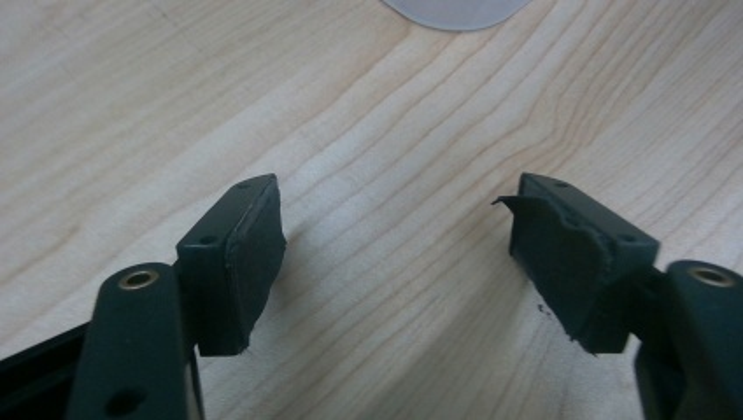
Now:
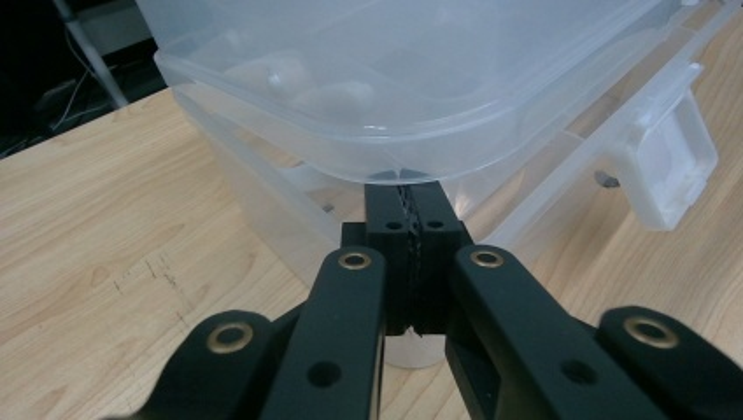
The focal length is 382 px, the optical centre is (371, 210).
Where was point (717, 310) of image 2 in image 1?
out of view
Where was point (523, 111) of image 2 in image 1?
out of view
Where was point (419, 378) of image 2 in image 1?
[466, 42]
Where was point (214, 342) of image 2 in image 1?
on the gripper
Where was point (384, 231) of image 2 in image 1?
on the gripper
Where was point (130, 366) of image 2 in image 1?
[63, 30]
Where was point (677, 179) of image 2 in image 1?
out of view
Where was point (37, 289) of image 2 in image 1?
out of view
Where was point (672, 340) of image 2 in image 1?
on the gripper
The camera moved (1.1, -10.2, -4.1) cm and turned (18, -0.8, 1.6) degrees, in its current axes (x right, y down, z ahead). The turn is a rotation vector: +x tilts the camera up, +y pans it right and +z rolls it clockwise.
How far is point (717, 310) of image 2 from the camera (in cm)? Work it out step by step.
Same point in image 1: out of view, so can't triangulate
Depth ≈ 20.6 cm
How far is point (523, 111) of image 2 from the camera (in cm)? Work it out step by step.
Same point in image 1: out of view, so can't triangulate
Depth ≈ 10.6 cm
